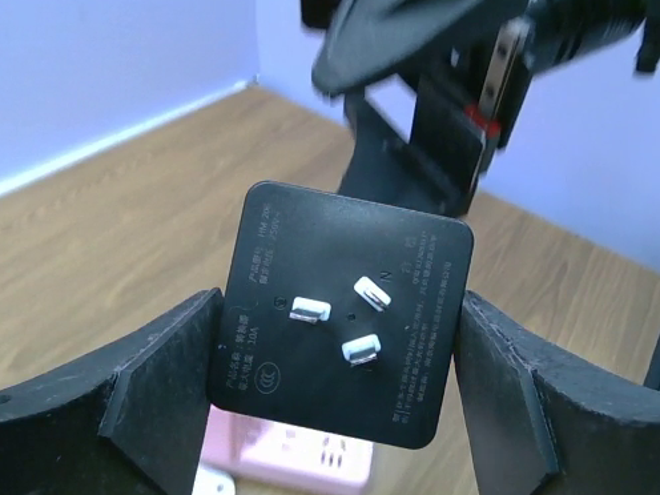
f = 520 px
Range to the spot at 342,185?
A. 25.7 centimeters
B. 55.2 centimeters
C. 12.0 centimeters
A. 25.7 centimeters
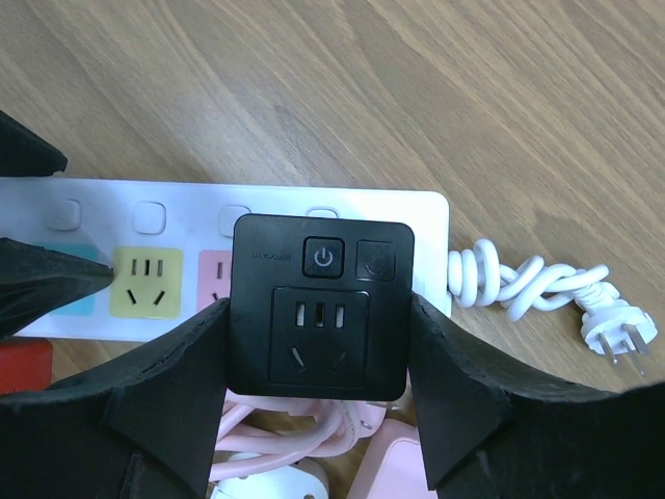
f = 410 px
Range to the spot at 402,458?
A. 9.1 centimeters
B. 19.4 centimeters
B. 19.4 centimeters
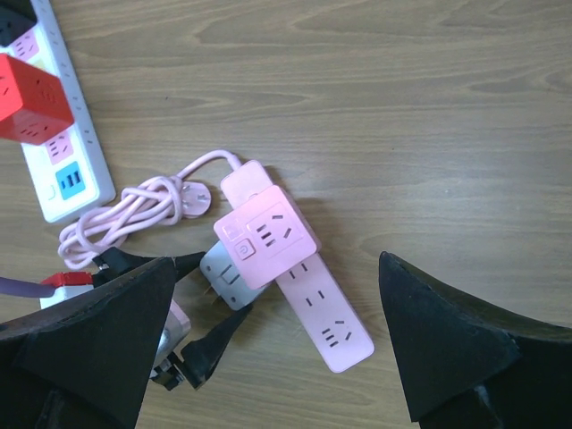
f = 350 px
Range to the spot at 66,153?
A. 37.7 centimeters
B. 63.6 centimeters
A. 37.7 centimeters
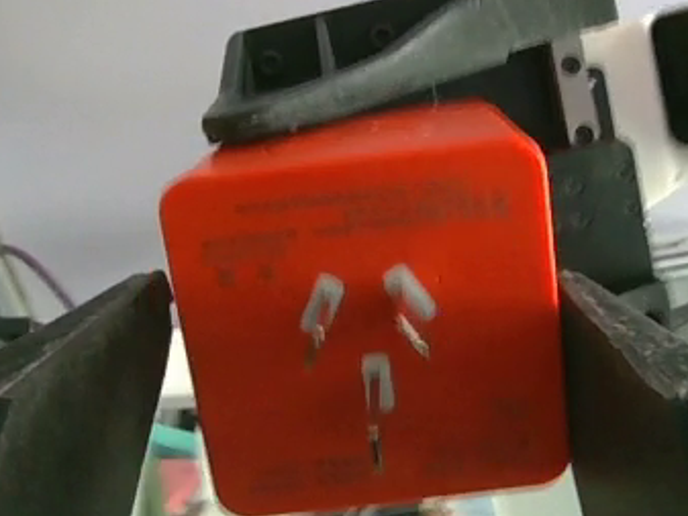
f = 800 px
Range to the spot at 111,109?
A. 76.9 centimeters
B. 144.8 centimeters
A. 76.9 centimeters
